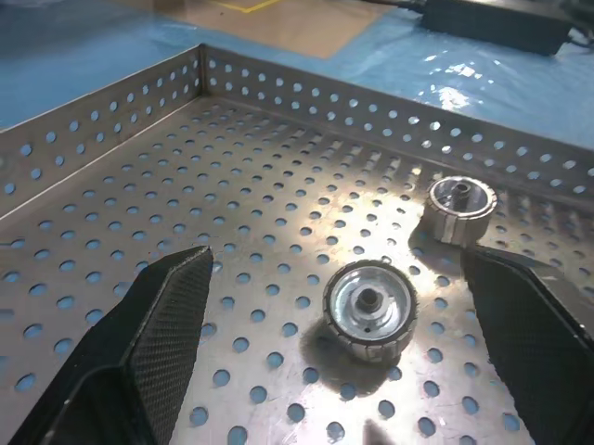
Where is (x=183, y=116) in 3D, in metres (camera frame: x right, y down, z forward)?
(-0.086, -0.082, 0.277)

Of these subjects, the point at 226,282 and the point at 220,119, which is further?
the point at 220,119

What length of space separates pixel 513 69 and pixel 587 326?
53.3 cm

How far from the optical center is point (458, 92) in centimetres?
38.9

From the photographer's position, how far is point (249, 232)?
192 millimetres

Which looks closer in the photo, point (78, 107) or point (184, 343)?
point (184, 343)

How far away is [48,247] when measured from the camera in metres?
0.169

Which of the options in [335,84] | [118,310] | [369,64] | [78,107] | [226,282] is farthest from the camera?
[369,64]

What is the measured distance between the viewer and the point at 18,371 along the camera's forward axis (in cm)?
12.6

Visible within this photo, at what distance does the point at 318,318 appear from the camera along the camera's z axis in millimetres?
157

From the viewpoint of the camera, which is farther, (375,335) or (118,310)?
(375,335)

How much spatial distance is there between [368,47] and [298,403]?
467mm

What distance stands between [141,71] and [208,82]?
0.214ft

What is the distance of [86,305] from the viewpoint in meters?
0.149

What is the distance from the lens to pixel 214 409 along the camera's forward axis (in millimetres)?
124

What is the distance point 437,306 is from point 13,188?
218 mm

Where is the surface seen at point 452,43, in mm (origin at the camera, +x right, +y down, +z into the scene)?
(237, -273, 543)

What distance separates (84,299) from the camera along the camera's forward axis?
151mm

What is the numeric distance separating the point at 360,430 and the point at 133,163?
0.194m

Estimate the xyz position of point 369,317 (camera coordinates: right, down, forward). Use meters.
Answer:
(0.027, 0.035, 0.134)

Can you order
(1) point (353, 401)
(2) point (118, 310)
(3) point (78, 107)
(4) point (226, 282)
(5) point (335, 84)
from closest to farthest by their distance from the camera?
(2) point (118, 310) → (1) point (353, 401) → (4) point (226, 282) → (3) point (78, 107) → (5) point (335, 84)

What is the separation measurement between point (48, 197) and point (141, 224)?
0.056m

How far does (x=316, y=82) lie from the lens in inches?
10.48
